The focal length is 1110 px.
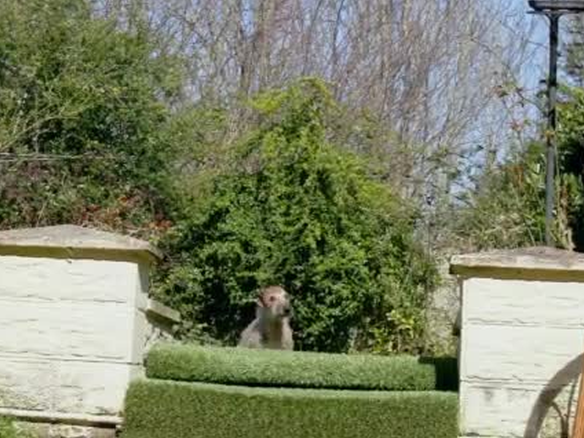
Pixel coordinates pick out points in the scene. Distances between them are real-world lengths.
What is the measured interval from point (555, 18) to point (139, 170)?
3.20 m

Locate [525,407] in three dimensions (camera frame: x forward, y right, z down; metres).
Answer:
(4.22, 0.88, 0.71)

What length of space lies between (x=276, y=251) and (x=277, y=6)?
568cm

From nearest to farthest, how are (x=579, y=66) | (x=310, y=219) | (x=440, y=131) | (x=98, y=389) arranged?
1. (x=98, y=389)
2. (x=310, y=219)
3. (x=579, y=66)
4. (x=440, y=131)

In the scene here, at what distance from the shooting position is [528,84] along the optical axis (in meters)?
12.7

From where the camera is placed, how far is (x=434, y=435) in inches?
162

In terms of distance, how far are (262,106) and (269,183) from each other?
95cm

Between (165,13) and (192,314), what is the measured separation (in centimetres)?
474

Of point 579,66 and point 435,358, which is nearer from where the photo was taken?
point 435,358

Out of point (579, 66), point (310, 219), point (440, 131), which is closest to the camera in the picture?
point (310, 219)

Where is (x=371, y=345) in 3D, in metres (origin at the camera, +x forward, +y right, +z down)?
(7.35, 0.52, 0.83)

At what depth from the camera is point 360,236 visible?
7.35 metres

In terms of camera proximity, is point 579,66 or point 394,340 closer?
point 394,340

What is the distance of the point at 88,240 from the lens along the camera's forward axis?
4.33m

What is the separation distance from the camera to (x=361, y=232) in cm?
741

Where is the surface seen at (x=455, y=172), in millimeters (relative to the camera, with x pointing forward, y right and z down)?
(9483, 1389, -393)

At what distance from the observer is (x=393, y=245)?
302 inches

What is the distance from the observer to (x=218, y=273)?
729 cm

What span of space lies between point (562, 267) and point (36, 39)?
5.22 m

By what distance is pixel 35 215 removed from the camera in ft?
26.0

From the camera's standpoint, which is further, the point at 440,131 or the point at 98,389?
the point at 440,131

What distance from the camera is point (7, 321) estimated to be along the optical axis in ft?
14.4

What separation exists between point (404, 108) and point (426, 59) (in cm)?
70
